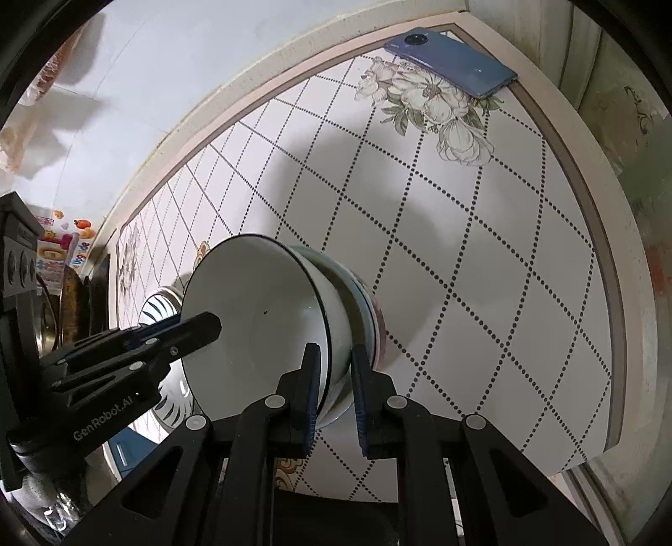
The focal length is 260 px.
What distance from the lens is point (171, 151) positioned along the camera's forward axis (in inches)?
14.72

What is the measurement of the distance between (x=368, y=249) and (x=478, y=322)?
4.07 inches

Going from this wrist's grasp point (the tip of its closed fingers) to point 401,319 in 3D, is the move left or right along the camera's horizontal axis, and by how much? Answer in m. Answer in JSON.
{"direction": "right", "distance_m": 0.050}

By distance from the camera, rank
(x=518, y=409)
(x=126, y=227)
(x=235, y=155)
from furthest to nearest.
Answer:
(x=126, y=227), (x=235, y=155), (x=518, y=409)

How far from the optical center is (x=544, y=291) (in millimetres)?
144

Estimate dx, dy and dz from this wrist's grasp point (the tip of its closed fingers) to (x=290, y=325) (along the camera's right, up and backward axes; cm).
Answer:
(-2.7, 1.3, -2.5)

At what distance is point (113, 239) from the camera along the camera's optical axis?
1.739 feet

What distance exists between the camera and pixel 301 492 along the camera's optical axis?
0.21 metres

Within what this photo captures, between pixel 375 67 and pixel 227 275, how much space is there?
0.925 feet

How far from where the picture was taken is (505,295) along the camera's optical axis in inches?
6.20

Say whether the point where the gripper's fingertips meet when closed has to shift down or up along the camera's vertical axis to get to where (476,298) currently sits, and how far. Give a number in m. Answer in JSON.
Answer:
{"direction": "up", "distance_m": 0.028}

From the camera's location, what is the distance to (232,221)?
0.28m

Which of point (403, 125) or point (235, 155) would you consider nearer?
point (403, 125)

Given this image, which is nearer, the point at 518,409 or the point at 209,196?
the point at 518,409

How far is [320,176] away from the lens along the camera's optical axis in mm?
232

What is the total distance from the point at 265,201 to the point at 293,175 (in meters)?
0.04

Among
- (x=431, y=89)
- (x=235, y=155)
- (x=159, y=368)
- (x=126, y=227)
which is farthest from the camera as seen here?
(x=126, y=227)

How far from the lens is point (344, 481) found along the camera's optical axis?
19.5 cm

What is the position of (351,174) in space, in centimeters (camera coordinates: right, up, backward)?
(1.6, 10.1, -21.8)

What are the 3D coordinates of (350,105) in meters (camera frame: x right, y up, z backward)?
(0.018, 0.193, -0.226)

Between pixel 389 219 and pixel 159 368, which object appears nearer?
pixel 159 368

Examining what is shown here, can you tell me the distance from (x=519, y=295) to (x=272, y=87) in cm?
39.6

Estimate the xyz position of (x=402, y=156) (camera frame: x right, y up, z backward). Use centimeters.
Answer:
(6.0, 11.2, -19.8)

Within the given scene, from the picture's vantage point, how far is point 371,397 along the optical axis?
3.18 inches

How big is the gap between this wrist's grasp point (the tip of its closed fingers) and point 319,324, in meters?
0.03

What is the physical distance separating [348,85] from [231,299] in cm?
26.4
